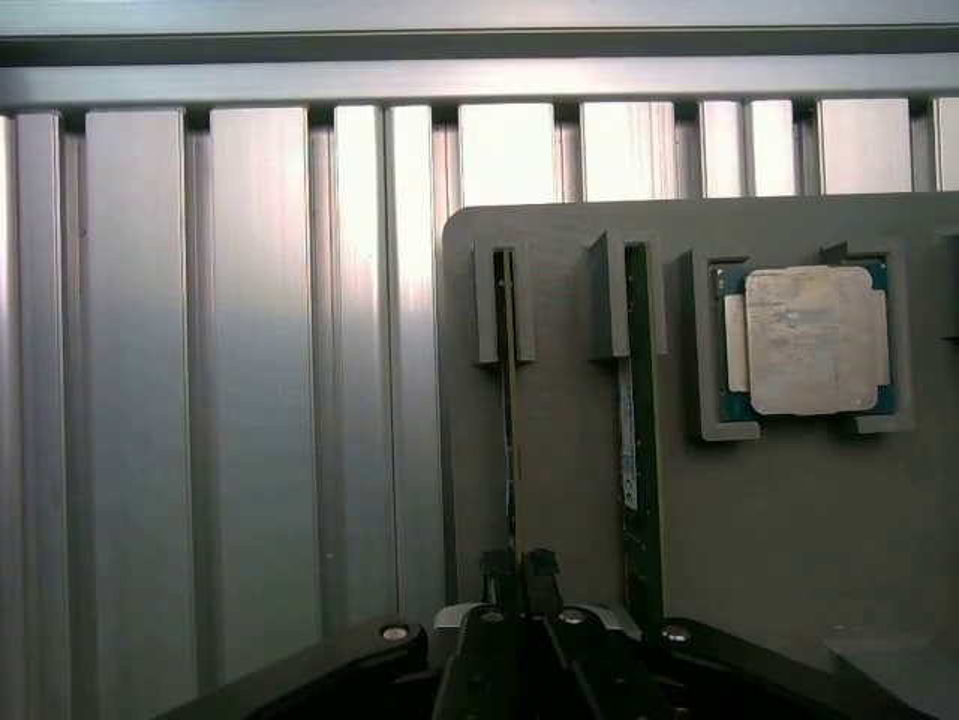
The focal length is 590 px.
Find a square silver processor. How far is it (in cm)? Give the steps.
Location: (817, 333)
Endpoints: (812, 265), (821, 412)
Size in the image = √((821 - 812)² + (412 - 265)²) = 147 px
Real size ≈ 4.3 cm
Depth = focal length × real size / size in the image = 590 × 4.3 / 147 = 17.3 cm
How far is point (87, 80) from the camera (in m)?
0.188
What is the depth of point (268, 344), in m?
0.189
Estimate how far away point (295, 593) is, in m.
0.186
